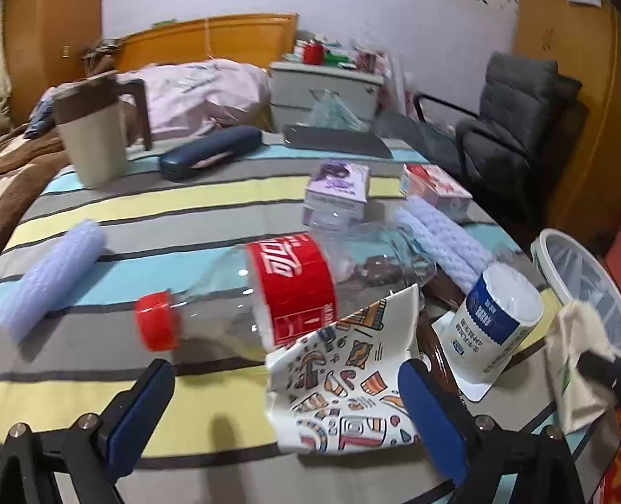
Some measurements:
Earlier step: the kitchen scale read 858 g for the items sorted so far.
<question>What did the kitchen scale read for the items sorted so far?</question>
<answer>The kitchen scale read 858 g.</answer>
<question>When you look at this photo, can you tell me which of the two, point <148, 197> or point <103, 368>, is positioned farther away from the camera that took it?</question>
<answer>Point <148, 197>.</answer>
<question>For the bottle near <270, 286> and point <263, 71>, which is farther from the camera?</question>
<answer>Point <263, 71>.</answer>
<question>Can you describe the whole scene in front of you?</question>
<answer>A table with a striped cloth holds a plastic bottle, a patterned paper food holder, small boxes, a mug and several other items. Behind it are a bed with a wooden headboard, a pale cabinet and a dark office chair. Your gripper's two fingers show at the bottom of the view.</answer>
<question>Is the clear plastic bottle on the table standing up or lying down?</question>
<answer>Lying on its side</answer>
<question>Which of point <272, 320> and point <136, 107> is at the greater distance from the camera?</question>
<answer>Point <136, 107>.</answer>
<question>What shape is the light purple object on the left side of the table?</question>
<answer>It is a long, rounded cylinder.</answer>
